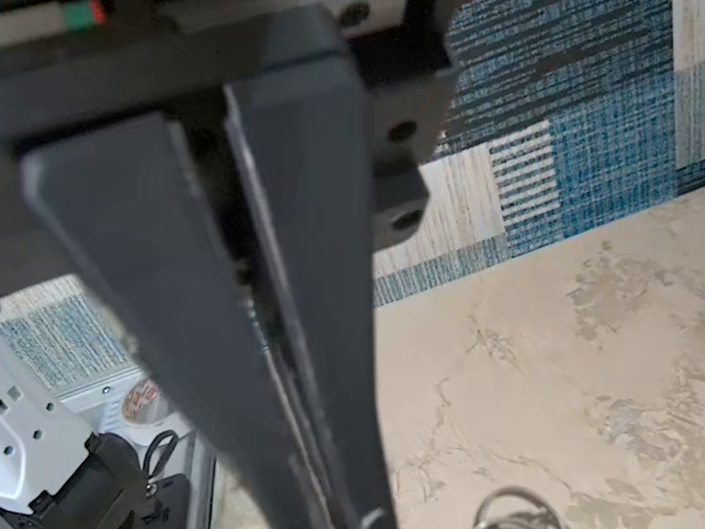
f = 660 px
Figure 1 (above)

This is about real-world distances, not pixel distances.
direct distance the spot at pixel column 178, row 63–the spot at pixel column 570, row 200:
726 mm
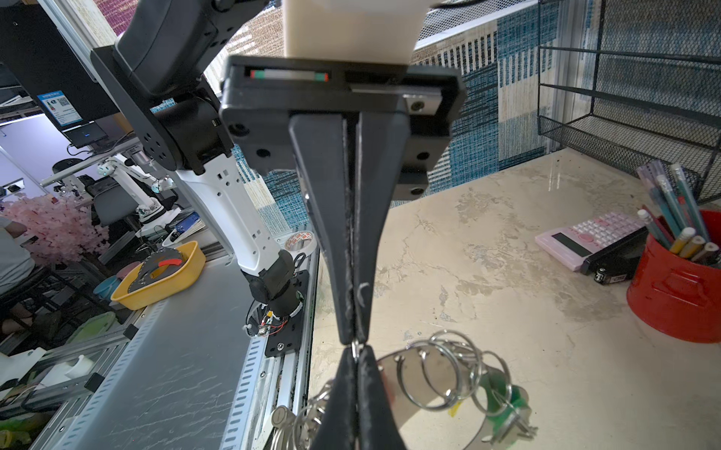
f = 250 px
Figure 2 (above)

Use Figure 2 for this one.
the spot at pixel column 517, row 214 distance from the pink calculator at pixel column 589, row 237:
135 mm
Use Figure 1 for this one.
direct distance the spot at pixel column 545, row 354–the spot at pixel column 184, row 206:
533 mm
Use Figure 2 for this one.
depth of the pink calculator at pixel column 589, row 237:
427 mm
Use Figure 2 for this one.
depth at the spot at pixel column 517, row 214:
547 mm
